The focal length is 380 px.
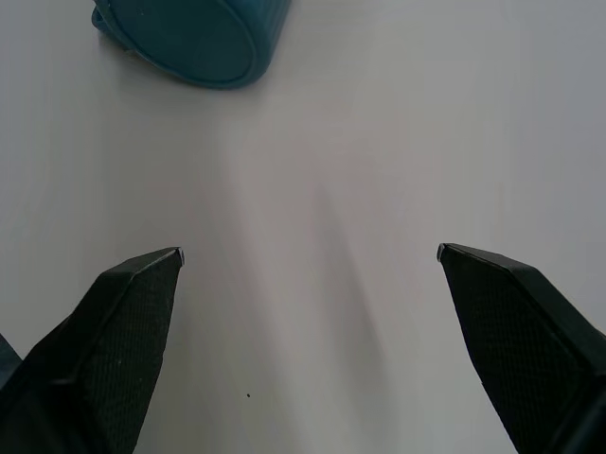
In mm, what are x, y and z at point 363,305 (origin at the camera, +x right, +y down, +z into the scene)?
(27, 33, 155)

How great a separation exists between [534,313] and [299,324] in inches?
3.90

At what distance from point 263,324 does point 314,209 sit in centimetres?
5.5

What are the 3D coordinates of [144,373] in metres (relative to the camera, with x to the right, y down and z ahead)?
(-0.031, 0.030, 0.075)

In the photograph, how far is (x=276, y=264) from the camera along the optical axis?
158mm

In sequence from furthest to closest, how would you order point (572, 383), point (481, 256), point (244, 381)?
point (244, 381) → point (481, 256) → point (572, 383)

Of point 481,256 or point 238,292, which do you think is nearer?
point 481,256

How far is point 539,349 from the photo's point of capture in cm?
6.2

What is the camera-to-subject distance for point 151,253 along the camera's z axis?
98 millimetres

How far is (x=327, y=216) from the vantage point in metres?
0.17

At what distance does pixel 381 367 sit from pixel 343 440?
0.03 m

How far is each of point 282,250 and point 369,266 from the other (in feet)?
0.12

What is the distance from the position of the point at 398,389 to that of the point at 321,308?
0.04 metres

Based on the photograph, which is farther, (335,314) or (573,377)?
(335,314)

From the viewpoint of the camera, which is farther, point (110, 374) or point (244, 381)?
point (244, 381)

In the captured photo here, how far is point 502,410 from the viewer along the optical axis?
0.234 ft

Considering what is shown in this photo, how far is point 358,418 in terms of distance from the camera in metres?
0.14

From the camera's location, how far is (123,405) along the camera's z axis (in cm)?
6.5

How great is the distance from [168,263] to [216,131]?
9.7cm

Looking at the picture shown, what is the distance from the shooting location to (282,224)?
0.16m

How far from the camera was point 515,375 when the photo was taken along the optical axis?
6.8 cm

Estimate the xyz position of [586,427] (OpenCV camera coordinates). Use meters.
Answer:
(0.043, 0.030, 0.055)

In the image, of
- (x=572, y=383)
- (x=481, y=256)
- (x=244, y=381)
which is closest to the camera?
(x=572, y=383)
